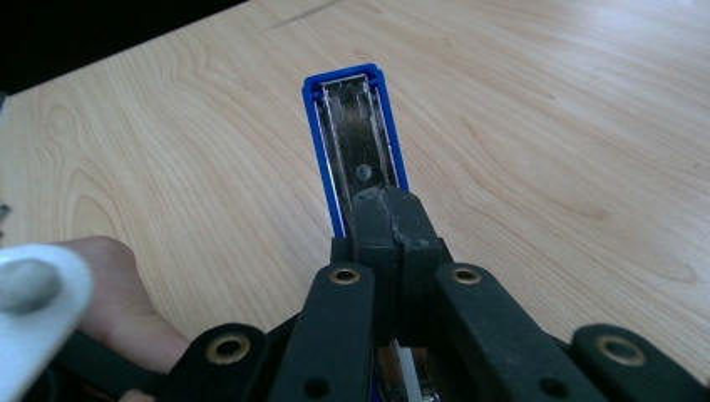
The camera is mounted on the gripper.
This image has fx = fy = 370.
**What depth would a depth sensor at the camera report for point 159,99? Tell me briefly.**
Relative to the camera, point 159,99 sits at a depth of 287 millimetres.

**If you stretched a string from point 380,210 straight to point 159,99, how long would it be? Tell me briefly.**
Between point 380,210 and point 159,99, the distance is 265 millimetres.

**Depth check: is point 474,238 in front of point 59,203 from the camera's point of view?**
Yes

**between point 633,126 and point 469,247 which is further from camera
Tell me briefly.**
Between point 633,126 and point 469,247, the object deeper in the scene is point 633,126.

